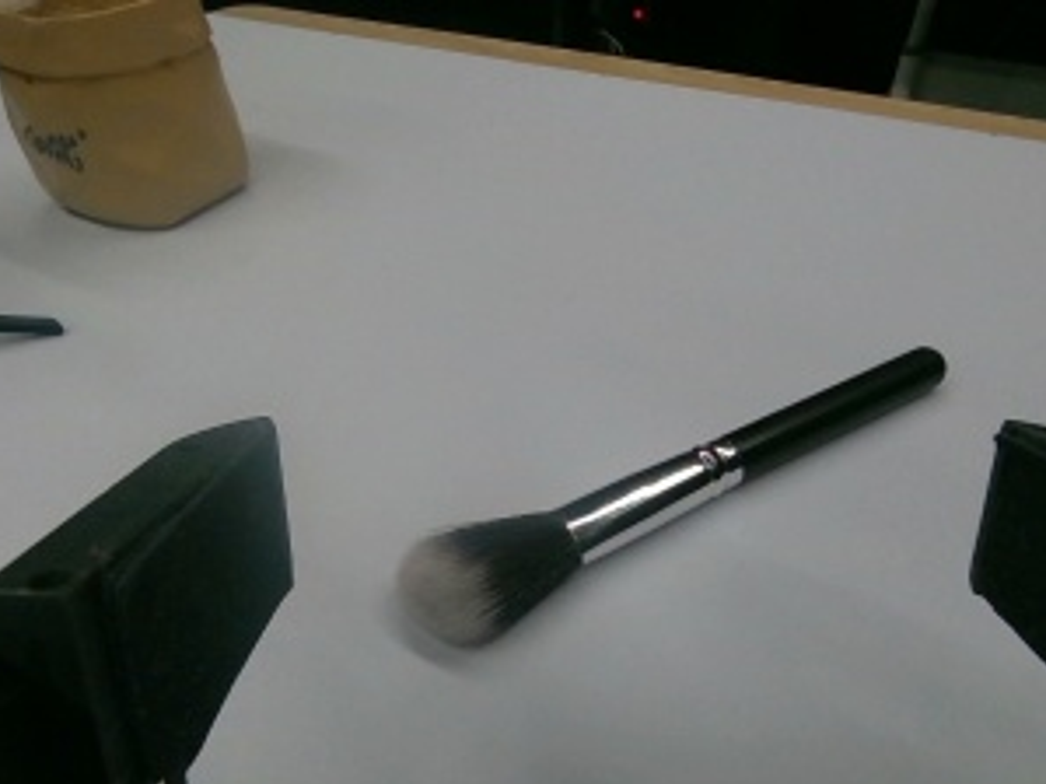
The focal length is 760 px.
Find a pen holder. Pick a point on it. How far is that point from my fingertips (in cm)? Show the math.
Where the fingertips would meet: at (621, 478), depth ≈ 11.2 cm
Pen holder: at (124, 117), depth ≈ 26.6 cm
Ahead = object depth − fingertip depth = 26.6 − 11.2 = 15.4 cm
Right of the fingertips ≈ -16.3 cm
Down from the fingertips ≈ -11.6 cm
Total distance = √(ahead² + right² + down²) = √(15.4² + (-16.3)² + (-11.6)²) = 25.2 cm
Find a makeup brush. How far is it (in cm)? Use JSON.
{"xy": [488, 568], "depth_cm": 14.8}
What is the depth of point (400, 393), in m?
0.215
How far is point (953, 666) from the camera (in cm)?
14.7
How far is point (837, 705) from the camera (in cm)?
14.2
